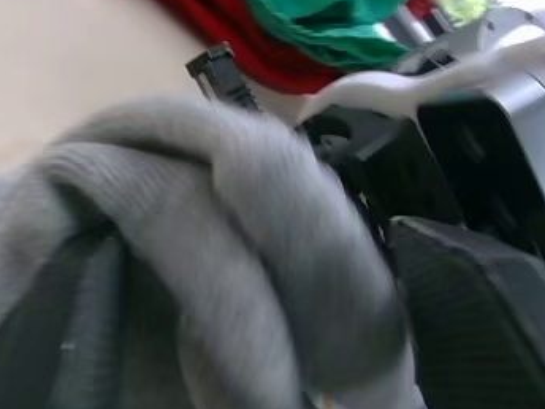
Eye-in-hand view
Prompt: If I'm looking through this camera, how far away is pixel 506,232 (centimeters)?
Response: Pixel 506,232 sits about 14.4 centimeters away.

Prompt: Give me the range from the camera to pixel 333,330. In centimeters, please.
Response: Close to 9.1 centimeters.

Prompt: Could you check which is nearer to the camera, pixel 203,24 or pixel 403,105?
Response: That would be pixel 403,105.

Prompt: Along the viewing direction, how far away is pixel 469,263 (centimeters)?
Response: Close to 7.8 centimeters.

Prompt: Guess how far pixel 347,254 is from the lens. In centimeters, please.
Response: I'd say 9.1 centimeters.

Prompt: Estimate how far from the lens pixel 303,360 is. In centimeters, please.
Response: Pixel 303,360 sits about 9.2 centimeters away.

